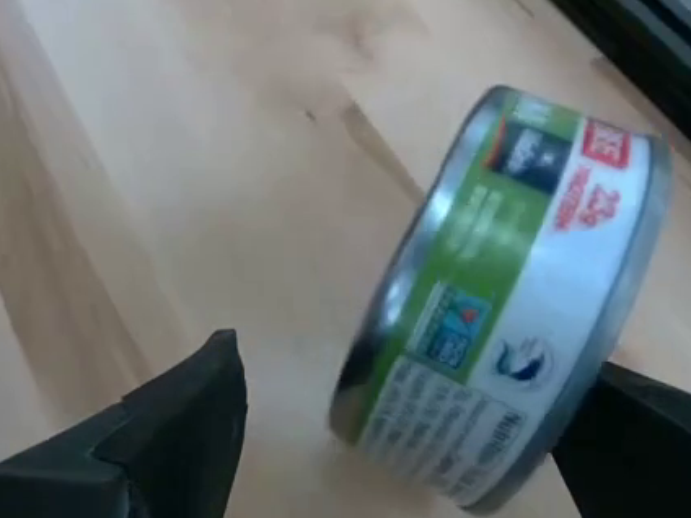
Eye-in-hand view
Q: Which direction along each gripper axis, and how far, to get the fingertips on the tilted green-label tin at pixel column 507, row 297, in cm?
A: right: 1.4; up: 2.4; back: 2.4
